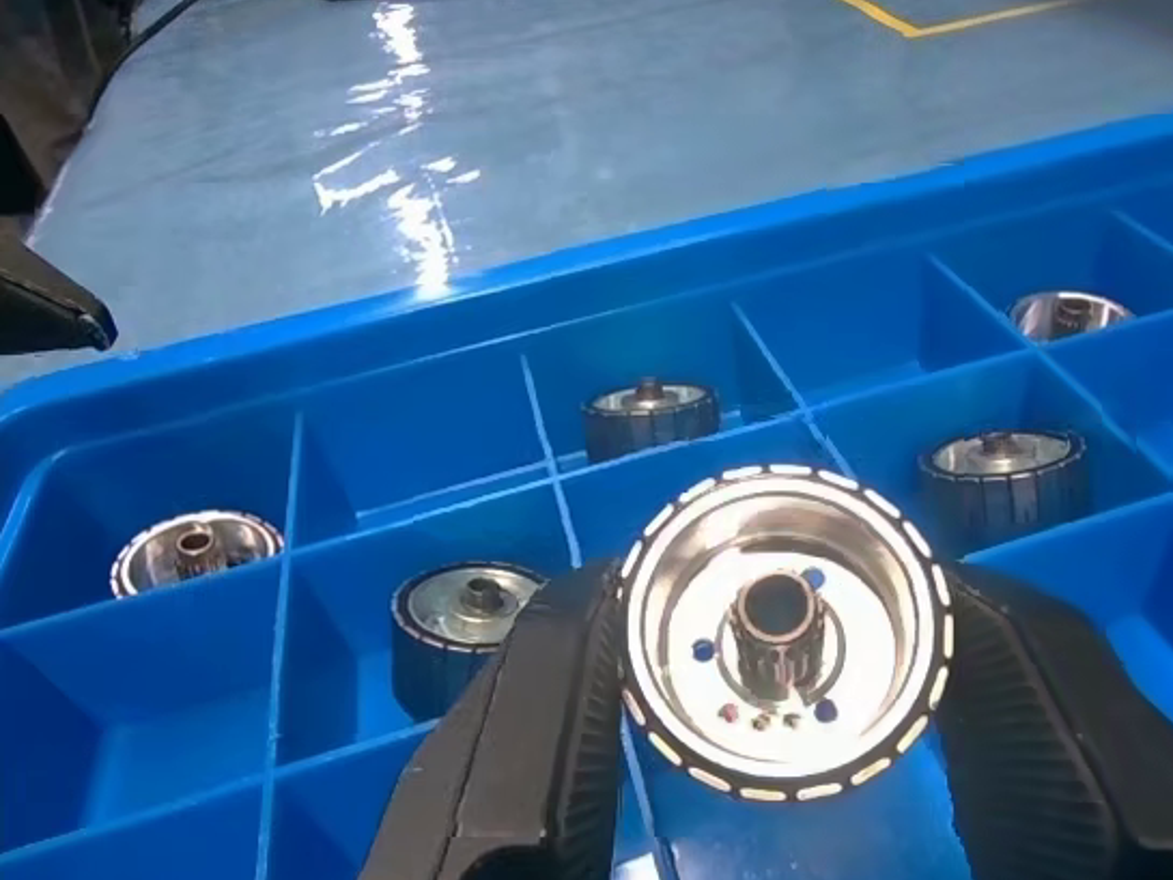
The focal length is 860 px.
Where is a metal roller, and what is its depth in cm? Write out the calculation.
Position in the image: (780, 629)
Endpoints: (780, 465), (795, 798)
Apparent span = √((795 - 780)² + (798 - 465)²) = 333 px
True span ≈ 3.5 cm
Depth = focal length × true span / apparent span = 860 × 3.5 / 333 = 9.0 cm
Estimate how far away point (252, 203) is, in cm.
40.6
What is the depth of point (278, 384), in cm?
18.2
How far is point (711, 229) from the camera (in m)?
0.194
